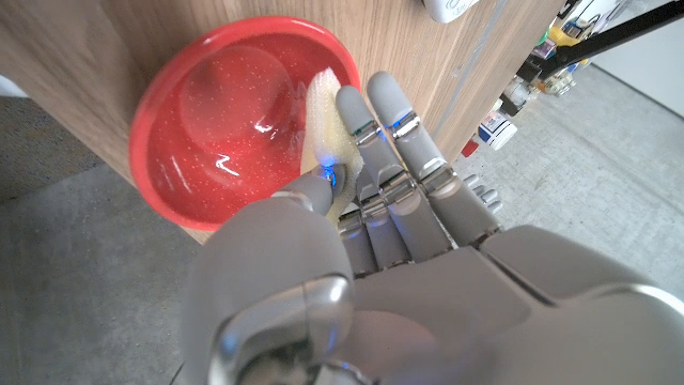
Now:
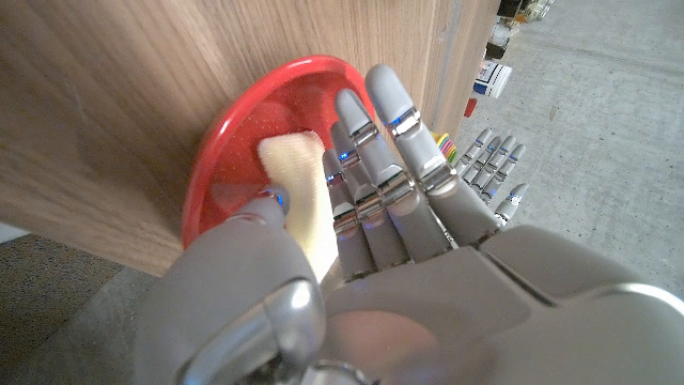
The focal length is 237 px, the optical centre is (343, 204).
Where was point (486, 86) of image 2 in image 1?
[490, 135]
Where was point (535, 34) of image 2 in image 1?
[550, 107]
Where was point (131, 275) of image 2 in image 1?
[97, 179]
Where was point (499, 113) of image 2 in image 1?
[494, 165]
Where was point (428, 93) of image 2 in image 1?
[428, 119]
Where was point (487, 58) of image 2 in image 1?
[501, 111]
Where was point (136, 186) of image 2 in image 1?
[127, 88]
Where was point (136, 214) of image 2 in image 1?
[120, 112]
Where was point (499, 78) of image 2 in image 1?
[503, 133]
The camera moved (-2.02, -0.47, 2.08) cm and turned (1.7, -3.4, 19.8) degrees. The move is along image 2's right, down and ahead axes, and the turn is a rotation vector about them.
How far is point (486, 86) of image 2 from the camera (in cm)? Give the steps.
Match in image 1: (490, 135)
Lens distortion: small, but non-square pixels can throw off triangulation
Depth ≈ 92.1 cm
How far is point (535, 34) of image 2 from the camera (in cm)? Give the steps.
Match in image 1: (550, 107)
Lens distortion: small, but non-square pixels can throw off triangulation
Depth ≈ 134.0 cm
